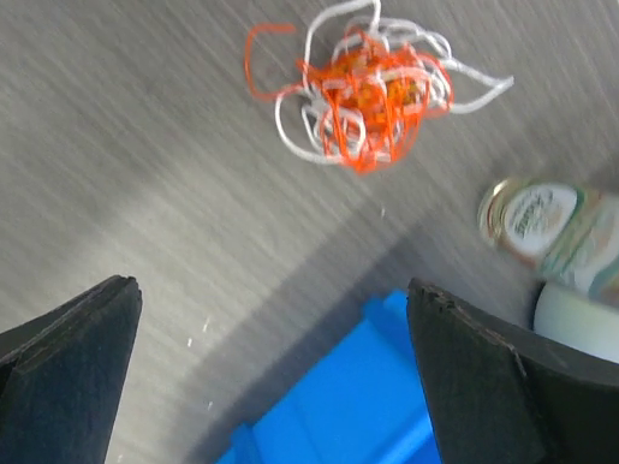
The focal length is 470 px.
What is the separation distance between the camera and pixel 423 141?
1.078 feet

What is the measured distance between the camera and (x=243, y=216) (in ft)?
0.990

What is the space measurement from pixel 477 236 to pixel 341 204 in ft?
0.389

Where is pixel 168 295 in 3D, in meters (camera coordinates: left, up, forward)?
(0.091, -0.041, 0.301)

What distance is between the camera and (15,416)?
7.5cm

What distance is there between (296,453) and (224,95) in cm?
22.7

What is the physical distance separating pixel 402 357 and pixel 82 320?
0.231m

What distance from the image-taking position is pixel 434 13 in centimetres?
30.4

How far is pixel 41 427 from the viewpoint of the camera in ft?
0.277

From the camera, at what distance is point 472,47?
31.9 centimetres

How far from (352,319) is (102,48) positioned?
0.243 metres

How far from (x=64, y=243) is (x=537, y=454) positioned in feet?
0.872

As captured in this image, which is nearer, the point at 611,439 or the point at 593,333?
the point at 611,439

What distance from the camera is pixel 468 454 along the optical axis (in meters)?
0.104

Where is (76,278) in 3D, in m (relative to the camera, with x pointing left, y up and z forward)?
(0.142, -0.028, 0.278)

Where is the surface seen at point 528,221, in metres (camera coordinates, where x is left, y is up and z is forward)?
(-0.140, 0.007, 0.310)

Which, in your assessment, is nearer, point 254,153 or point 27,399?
point 27,399

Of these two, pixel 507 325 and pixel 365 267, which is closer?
pixel 507 325

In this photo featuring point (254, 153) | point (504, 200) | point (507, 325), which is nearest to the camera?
point (507, 325)

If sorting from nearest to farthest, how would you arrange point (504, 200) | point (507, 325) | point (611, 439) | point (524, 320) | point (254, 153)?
point (611, 439), point (507, 325), point (254, 153), point (504, 200), point (524, 320)

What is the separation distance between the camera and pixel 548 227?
0.295 metres

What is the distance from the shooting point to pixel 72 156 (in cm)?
25.7

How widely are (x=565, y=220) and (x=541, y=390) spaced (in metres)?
0.242
